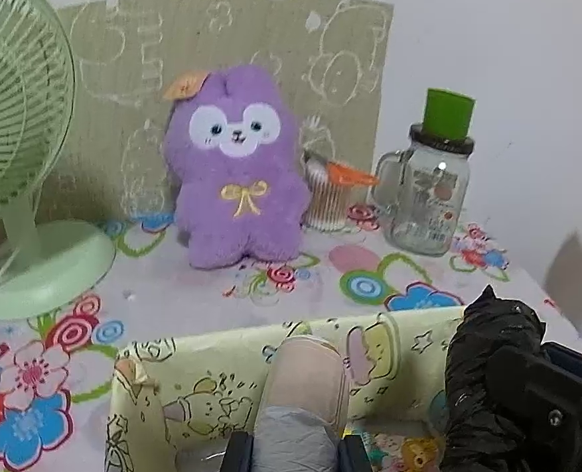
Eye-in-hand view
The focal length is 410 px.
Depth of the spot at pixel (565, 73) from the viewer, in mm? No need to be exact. 507
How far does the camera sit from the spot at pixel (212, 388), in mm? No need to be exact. 190
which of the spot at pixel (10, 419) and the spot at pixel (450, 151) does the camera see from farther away spot at pixel (450, 151)
